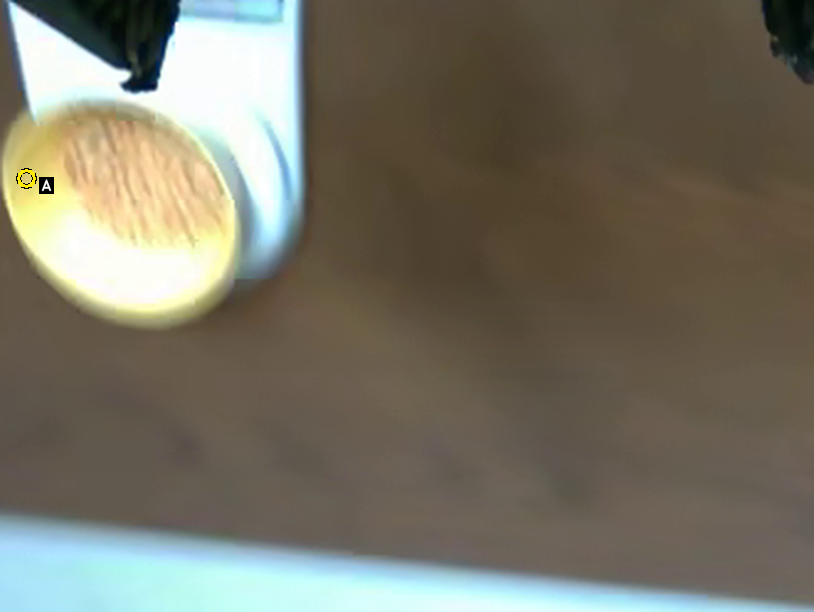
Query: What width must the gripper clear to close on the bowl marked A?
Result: Just about 11.2 centimetres.
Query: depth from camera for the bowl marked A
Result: Somewhere near 40.3 centimetres.
